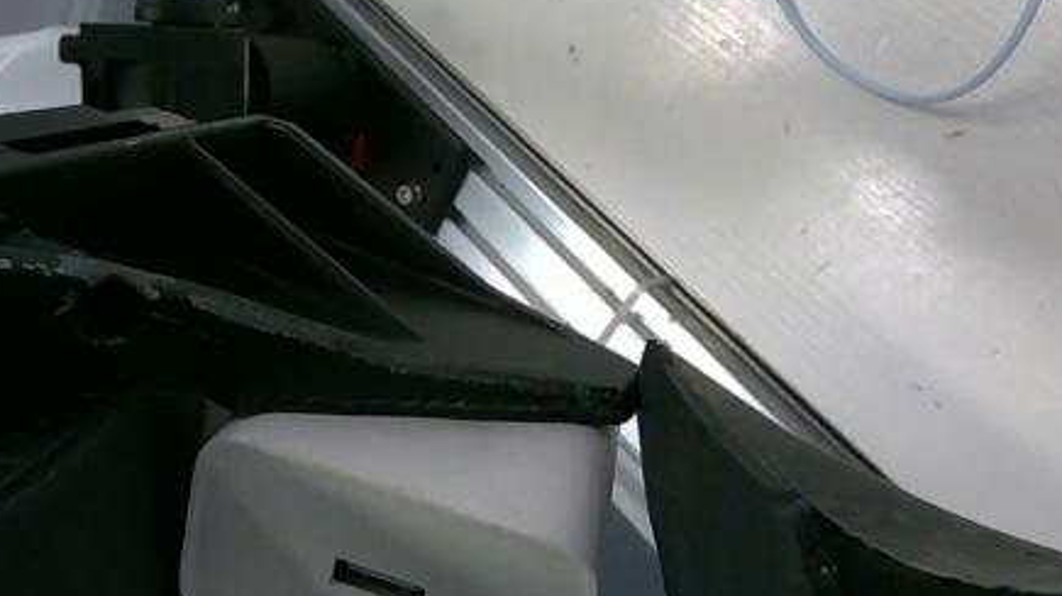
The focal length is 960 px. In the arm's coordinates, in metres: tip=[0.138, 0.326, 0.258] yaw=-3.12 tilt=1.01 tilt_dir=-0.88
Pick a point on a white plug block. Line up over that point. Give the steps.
White plug block: at (416, 555)
Spot straight below the gripper: (414, 370)
Gap right in the picture ≈ 0.024 m
Gap up in the picture ≈ -0.016 m
Picture right, in the arm's axes = (cos(yaw), sin(yaw)) = (cos(-3.12), sin(-3.12)) = (-1.000, -0.022)
Picture up, in the arm's axes = (-sin(yaw), cos(yaw)) = (0.022, -1.000)
Move = gap right * picture right + gap up * picture up = 0.024 * (-1.000, -0.022) + (-0.016) * (0.022, -1.000) = (-0.024, 0.015) m
Target = tip + move = (0.138, 0.326) + (-0.024, 0.015) = (0.114, 0.341) m
Length of the move = sqrt((-0.024)^2 + 0.015^2) = 0.028 m
Lined up before moving (within 0.02 m)? 0.028 >= 0.02, so no
